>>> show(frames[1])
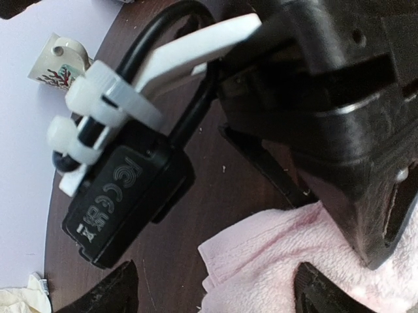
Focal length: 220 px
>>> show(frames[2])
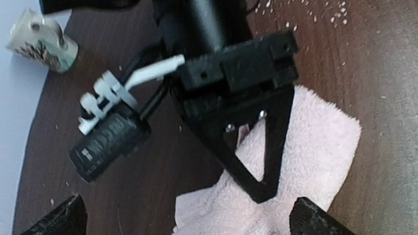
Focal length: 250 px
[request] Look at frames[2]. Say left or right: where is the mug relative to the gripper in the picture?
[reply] left
